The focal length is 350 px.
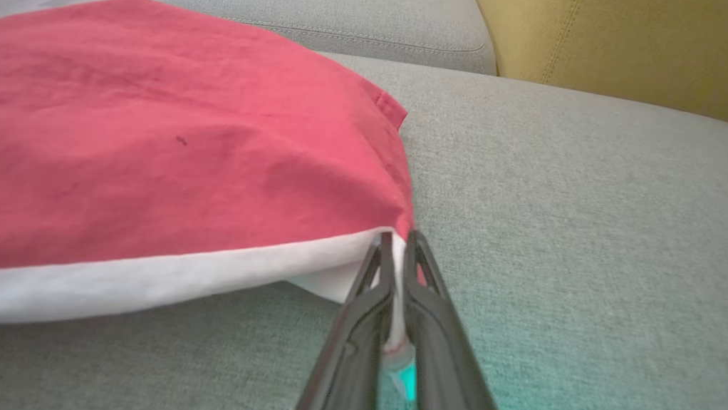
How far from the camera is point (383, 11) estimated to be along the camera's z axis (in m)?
0.48

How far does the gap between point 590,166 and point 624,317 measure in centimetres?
10.2

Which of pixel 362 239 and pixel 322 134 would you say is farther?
pixel 322 134

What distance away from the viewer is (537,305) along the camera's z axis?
124 millimetres

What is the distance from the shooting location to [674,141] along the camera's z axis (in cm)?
23.5

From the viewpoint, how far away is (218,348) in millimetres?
110

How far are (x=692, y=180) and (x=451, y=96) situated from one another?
0.533ft

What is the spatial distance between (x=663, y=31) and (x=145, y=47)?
1.539 feet

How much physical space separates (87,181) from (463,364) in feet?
0.37

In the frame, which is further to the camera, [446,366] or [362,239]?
[362,239]

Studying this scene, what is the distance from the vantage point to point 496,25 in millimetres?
553

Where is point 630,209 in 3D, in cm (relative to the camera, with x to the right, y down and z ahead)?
(13.7, 0.2, 16.8)

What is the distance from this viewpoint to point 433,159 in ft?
0.60

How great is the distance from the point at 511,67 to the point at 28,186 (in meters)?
0.52

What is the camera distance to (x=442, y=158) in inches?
7.25

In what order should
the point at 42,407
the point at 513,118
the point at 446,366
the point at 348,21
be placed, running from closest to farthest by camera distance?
the point at 446,366 → the point at 42,407 → the point at 513,118 → the point at 348,21

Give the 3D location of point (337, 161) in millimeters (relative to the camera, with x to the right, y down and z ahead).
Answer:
(-9, -14, 116)

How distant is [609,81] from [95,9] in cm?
47.2

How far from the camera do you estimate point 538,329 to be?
0.12m

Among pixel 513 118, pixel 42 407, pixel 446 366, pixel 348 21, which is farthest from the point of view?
pixel 348 21

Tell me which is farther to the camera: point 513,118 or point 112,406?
point 513,118

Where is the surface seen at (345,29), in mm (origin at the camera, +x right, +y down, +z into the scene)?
(-24, -226, 461)

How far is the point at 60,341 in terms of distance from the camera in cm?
11.0
